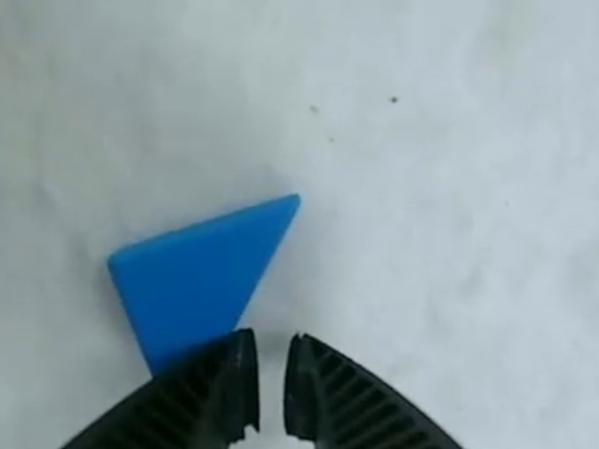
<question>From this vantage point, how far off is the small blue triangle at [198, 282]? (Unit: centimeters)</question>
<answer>It's 11.3 cm away.</answer>
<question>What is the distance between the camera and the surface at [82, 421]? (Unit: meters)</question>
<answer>I'd estimate 0.126 m.</answer>
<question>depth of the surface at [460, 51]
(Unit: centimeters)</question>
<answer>Depth: 11.3 cm.</answer>
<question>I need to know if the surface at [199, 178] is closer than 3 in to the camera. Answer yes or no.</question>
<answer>No</answer>
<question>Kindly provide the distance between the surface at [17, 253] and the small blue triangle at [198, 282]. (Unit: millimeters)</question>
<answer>Looks like 34 mm.</answer>
